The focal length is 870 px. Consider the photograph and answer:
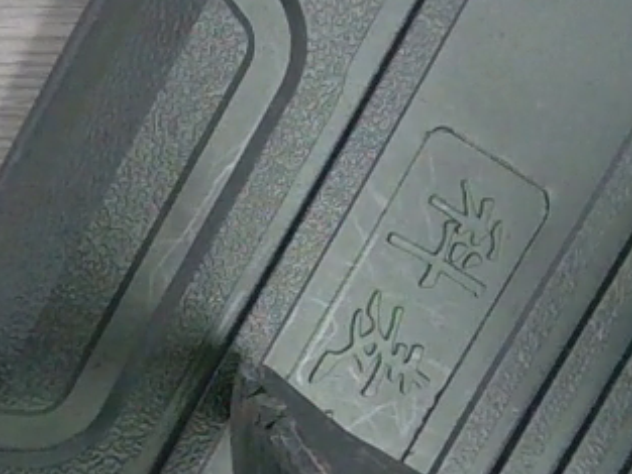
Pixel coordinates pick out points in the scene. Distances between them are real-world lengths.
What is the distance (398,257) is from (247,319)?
2.9cm

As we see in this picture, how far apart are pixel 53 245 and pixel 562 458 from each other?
0.371 feet

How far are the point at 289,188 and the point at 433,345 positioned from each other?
0.137ft

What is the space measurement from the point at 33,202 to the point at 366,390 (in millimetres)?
69

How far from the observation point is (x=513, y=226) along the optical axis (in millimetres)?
167

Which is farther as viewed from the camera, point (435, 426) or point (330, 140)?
point (435, 426)

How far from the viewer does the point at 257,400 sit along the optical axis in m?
0.120

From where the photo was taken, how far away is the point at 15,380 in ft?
0.420

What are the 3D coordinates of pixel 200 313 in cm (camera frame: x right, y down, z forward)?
(-1.9, 1.2, 14.1)

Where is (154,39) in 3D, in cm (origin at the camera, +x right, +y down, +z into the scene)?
(-2.4, -3.0, 13.0)

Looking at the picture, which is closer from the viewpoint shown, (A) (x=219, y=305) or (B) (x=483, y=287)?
(A) (x=219, y=305)

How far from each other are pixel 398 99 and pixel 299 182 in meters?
0.022

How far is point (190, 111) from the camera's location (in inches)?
5.25

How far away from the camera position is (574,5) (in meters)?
0.164

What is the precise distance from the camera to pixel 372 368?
0.159 metres

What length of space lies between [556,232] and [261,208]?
5.9 cm

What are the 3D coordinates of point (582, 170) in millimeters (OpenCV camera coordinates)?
(46, -12, 172)

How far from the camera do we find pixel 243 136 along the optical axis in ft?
0.454

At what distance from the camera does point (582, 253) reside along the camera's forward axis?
0.175 meters

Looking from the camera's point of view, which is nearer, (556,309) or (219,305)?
(219,305)

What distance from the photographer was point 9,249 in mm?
126
